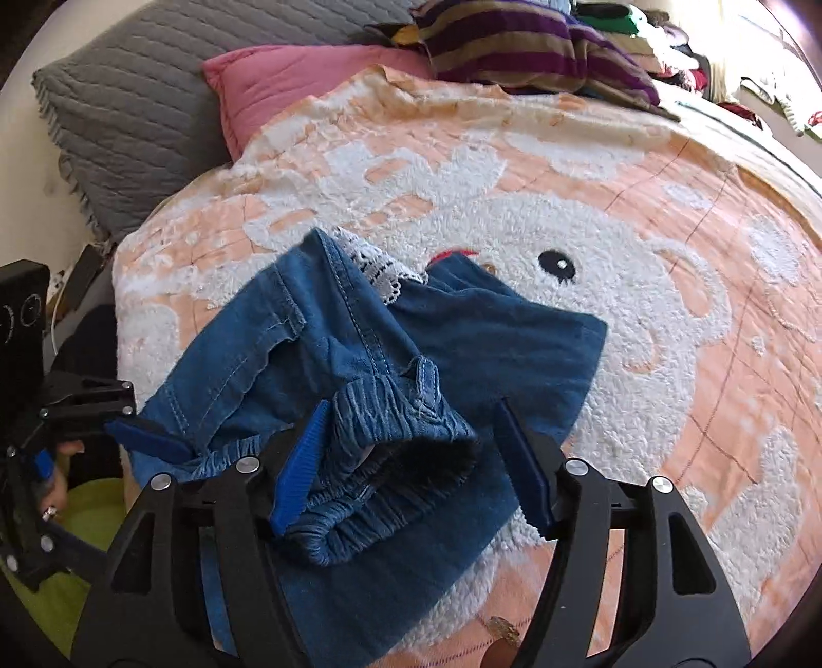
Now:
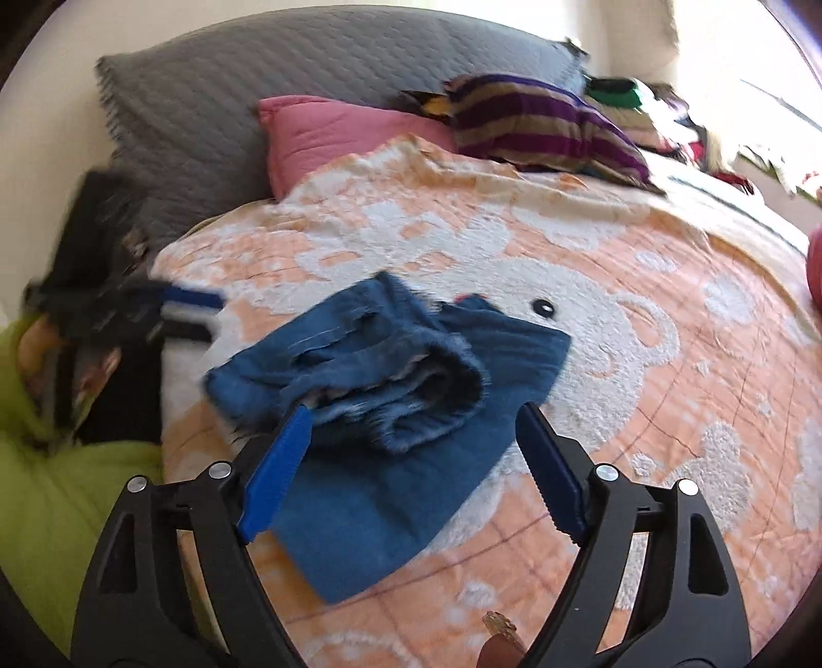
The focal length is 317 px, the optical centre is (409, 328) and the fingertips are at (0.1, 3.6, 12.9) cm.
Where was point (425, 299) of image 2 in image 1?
[381, 273]
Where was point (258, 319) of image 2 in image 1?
[196, 317]
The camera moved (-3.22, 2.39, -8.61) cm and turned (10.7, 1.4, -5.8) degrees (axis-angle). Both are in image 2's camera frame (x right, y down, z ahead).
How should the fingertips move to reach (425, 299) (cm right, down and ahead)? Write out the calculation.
Same point in image 1: (381, 273)
Lens distortion: small
Corrected for the turn = (381, 273) rotated by (-10.7, -1.4, 5.8) degrees = (376, 330)
Shift in x = 376 - 425 = -49 px
Pixels from centre = 376 - 409 = -33 px
Depth = (focal length * move right - pixels from centre * move ahead) / shift = (317 * (-3.22) - (-33) * (-8.61)) / (-49) = (-1020.74 - 284.13) / (-49) = -1304.87 / (-49) = 26.6 cm
Right of the camera = (x - centre x) * depth / focal length = (425 - 409) * 26.6 / 317 = 1.3 cm
Down from the camera = (y - centre y) * depth / focal length = (299 - 328) * 26.6 / 317 = -2.4 cm
Offset = (right, down, depth) - fingertips = (1.3, -2.4, 26.6) - (0.1, 3.6, 12.9) = (1.2, -6.0, 13.7) cm
Would the fingertips close on that exact spot? no
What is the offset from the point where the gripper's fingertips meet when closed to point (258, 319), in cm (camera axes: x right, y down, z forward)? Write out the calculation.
Same point in image 1: (196, 317)
Lens distortion: too large to triangulate
Estimated depth: about 32.0 cm
Right of the camera: about -16.6 cm
Down from the camera: about -0.9 cm
Offset = (right, down, depth) - fingertips = (-16.6, -0.9, 32.0) - (0.1, 3.6, 12.9) = (-16.7, -4.5, 19.1) cm
Would the fingertips close on that exact spot? no
